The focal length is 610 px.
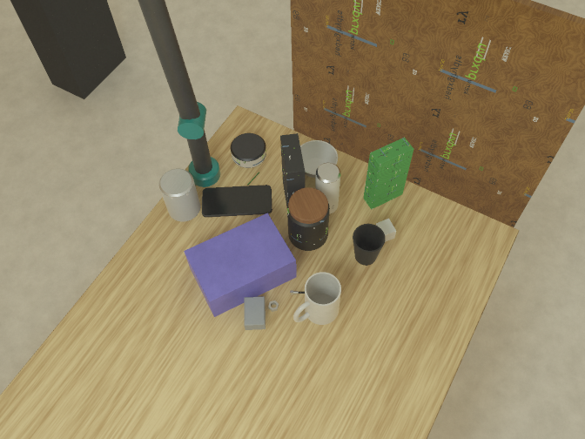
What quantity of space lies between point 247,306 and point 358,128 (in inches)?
32.31

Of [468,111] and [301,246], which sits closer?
[301,246]

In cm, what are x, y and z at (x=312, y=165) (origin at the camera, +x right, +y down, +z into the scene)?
(4.7, -12.8, 145.1)

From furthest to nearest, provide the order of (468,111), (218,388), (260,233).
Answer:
(468,111) > (260,233) > (218,388)

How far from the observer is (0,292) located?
203.0 centimetres

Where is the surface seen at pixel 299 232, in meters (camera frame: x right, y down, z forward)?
(0.014, 0.026, 1.270)

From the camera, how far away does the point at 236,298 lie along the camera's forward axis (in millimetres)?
1240

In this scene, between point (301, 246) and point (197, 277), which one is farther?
point (301, 246)

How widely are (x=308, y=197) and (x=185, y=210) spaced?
0.925 feet

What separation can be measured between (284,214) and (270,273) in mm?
201

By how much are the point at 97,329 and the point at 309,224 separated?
48.4 centimetres

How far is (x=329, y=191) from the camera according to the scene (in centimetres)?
129.9

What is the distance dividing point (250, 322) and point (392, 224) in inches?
14.86

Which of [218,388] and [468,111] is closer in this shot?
[218,388]

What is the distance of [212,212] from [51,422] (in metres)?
0.535

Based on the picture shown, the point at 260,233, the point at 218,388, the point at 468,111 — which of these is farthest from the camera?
the point at 468,111

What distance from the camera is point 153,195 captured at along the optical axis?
2217mm

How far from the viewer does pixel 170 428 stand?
3.763 feet

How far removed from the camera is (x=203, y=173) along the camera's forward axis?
55.31 inches

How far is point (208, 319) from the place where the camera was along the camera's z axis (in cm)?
125.9

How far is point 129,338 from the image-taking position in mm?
1241

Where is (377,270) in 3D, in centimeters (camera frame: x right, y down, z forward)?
(18.3, 11.0, 130.9)

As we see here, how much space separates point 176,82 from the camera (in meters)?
1.151
